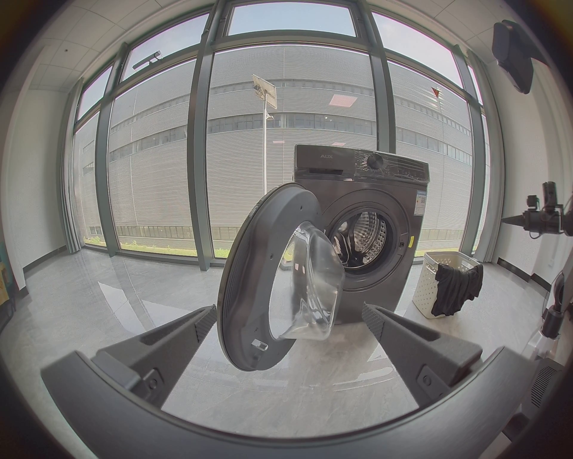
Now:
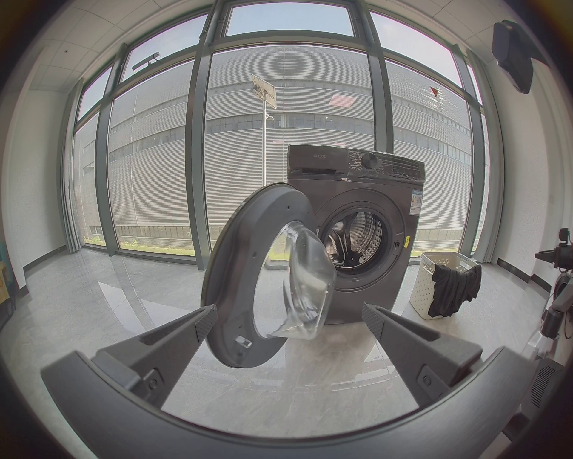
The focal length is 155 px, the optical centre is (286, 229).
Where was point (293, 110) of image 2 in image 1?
[293, 110]
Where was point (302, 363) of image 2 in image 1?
[308, 363]
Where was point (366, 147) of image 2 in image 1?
[367, 147]
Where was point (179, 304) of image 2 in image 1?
[182, 304]
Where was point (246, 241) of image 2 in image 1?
[264, 243]
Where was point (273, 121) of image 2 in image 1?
[273, 121]
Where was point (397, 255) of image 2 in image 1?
[402, 254]
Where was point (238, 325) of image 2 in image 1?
[254, 328]
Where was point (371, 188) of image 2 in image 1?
[377, 188]
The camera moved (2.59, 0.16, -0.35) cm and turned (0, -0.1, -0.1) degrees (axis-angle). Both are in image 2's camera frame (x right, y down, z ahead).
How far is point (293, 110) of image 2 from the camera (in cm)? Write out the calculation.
Same point in image 1: (293, 110)
Lens distortion: too large to triangulate
Depth by eye ≈ 100.7 cm
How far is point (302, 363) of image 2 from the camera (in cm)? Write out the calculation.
Same point in image 1: (308, 363)
Lens distortion: too large to triangulate
Depth by eye ≈ 52.9 cm
